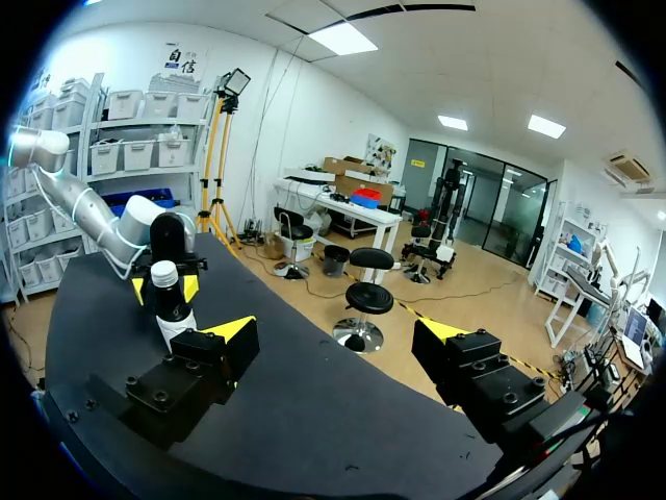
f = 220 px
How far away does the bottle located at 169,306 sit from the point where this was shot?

The bottle located at 169,306 has a depth from the camera of 0.24 m.

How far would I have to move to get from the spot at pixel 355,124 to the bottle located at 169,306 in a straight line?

From the spot at pixel 355,124 to the bottle located at 169,306 it is 3.96 m.

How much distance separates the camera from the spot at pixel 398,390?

In camera coordinates, the spot at pixel 398,390 has a depth of 0.33 m.

